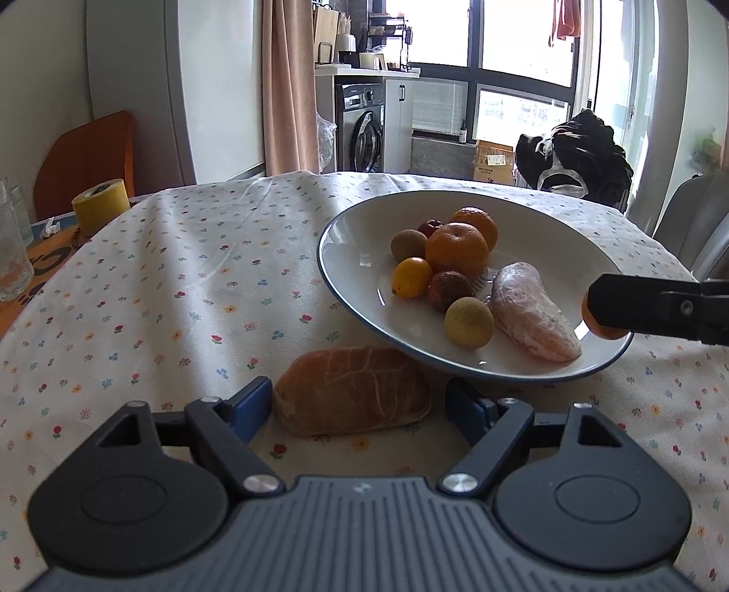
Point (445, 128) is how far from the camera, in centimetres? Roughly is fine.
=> Close to 240 cm.
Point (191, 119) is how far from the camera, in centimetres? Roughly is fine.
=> Close to 70 cm.
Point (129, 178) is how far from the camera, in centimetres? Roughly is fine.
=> Close to 70 cm.
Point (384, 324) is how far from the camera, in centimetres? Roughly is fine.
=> Close to 18 cm.
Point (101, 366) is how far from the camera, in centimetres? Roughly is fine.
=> Close to 16 cm.
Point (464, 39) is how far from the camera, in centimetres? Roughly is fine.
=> Close to 191 cm.
